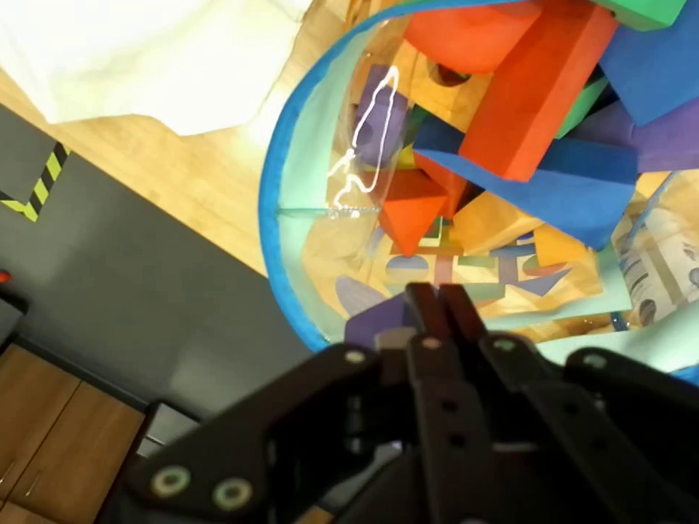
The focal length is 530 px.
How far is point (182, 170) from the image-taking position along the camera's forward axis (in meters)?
0.593

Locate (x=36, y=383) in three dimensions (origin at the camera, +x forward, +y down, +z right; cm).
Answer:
(230.2, 52.9, -135.7)

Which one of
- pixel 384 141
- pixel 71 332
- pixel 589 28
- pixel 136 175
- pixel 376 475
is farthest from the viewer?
pixel 71 332

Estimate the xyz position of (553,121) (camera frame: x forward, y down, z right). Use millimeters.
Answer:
(317, -83, 120)

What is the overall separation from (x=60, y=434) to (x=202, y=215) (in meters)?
2.129

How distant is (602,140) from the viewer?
14.71 inches

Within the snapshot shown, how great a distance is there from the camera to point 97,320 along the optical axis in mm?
2337

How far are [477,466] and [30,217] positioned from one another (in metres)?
2.282

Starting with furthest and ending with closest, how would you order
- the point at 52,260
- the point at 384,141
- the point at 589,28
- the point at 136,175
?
the point at 52,260
the point at 136,175
the point at 384,141
the point at 589,28

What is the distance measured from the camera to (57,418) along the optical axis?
230.7cm

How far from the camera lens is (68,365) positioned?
249.8 centimetres

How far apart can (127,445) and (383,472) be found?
2725 millimetres

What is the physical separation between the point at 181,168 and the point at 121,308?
6.178 feet

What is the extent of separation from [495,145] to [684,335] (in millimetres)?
168

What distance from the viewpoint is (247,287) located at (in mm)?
2125

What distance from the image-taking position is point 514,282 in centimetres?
42.3

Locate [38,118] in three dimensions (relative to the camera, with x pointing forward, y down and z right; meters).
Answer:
(0.566, -0.153, -0.332)

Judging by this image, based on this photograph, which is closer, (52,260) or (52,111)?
(52,111)

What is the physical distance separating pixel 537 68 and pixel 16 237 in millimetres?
2261

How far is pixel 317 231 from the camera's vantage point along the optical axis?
33.6 centimetres

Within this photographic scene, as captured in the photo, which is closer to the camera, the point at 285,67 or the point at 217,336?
the point at 285,67

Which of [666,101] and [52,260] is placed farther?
[52,260]

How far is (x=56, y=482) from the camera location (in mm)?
2192
